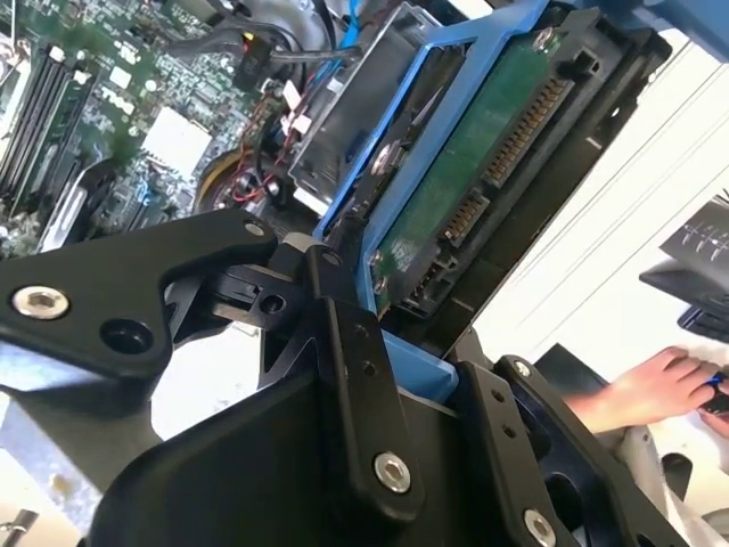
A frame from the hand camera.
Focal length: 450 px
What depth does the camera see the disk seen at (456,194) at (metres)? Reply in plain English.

It's roughly 0.113 meters from the lens.

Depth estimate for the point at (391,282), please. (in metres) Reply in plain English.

I'd estimate 0.123 meters.

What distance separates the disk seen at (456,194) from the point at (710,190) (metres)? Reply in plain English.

About 0.511 meters apart.

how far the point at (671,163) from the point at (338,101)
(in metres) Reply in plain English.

About 0.383 meters apart.

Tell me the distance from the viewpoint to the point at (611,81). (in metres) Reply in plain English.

Estimated at 0.097 meters.

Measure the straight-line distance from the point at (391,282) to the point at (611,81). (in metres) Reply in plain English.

Best guess: 0.069 meters.

